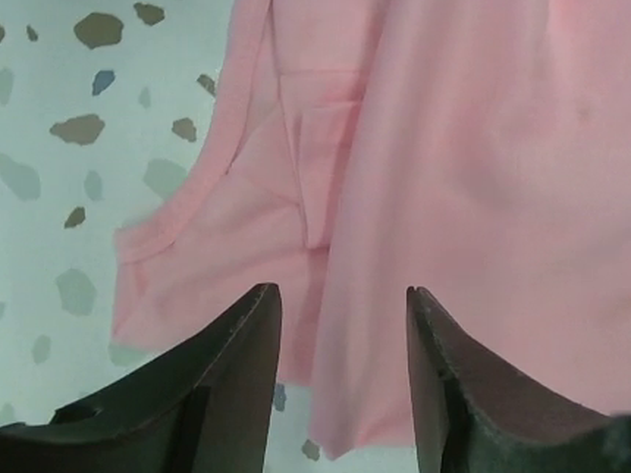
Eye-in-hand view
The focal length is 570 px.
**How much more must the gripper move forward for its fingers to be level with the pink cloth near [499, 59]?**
approximately 10.5cm

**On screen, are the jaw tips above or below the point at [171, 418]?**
above

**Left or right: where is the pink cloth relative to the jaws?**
right

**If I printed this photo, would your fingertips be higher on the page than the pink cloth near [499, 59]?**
no

